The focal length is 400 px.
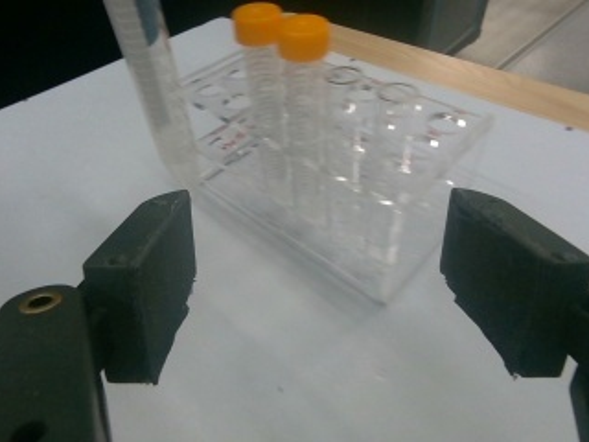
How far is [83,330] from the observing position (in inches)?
2.38

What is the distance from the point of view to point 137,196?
0.898 feet

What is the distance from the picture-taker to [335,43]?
47.2cm

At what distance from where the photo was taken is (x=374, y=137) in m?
0.18

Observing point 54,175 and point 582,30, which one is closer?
point 54,175

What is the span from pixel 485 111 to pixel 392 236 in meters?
0.21

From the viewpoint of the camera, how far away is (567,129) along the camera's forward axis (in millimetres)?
301

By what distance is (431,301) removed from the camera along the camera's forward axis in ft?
0.68

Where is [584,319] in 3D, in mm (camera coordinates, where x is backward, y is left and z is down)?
(-69, -50, 17)

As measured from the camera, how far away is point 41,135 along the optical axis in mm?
332

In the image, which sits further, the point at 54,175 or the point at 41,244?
the point at 54,175

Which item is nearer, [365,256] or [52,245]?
[365,256]

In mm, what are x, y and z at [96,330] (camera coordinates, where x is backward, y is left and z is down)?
(-67, 33, 19)

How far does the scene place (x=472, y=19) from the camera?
169.2 cm

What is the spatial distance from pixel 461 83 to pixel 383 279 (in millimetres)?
282

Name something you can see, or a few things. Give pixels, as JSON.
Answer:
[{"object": "clear rack", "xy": [380, 229]}]

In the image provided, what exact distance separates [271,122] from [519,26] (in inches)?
95.28

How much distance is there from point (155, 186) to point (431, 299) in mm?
194
